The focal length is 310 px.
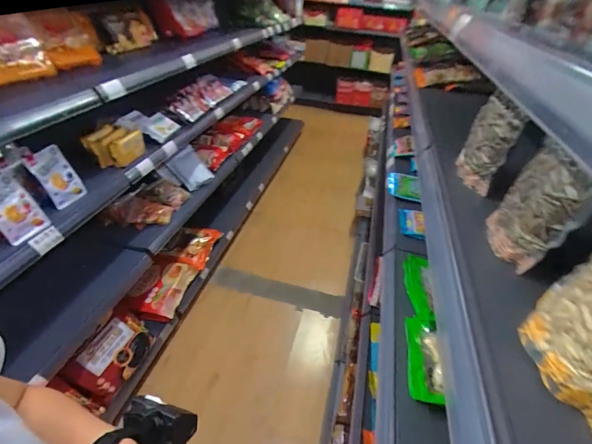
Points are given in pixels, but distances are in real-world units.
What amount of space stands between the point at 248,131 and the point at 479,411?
1.990 metres

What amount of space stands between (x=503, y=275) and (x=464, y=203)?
260mm

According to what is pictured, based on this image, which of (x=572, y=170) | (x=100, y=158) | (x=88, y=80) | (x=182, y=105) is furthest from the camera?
(x=182, y=105)

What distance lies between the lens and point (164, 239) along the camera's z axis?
131.9cm

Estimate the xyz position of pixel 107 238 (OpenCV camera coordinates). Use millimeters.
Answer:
(-742, 64, 1208)

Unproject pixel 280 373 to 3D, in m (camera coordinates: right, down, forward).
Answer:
(-0.073, 0.706, 1.426)

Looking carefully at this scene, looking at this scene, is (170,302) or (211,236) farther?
(211,236)

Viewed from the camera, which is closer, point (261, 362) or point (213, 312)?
point (261, 362)

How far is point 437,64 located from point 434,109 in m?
0.361

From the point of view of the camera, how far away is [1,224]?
0.725 meters

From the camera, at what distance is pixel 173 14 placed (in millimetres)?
1465

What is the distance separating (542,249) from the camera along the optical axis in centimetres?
36.4

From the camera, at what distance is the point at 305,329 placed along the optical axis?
159.0 cm

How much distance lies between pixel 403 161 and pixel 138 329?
4.303ft

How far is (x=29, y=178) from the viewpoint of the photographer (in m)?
0.802

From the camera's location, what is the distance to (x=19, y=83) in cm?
81.6

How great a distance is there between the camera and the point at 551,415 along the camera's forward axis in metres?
0.274

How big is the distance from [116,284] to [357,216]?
1.608 metres

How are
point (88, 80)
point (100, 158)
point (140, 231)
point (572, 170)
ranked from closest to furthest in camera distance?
1. point (572, 170)
2. point (88, 80)
3. point (100, 158)
4. point (140, 231)

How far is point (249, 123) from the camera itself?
2030 mm

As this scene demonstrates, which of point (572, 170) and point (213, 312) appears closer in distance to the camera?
point (572, 170)

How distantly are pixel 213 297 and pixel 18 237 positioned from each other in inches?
40.64

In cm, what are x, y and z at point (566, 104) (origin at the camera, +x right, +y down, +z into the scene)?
(38.0, -16.5, 43.2)
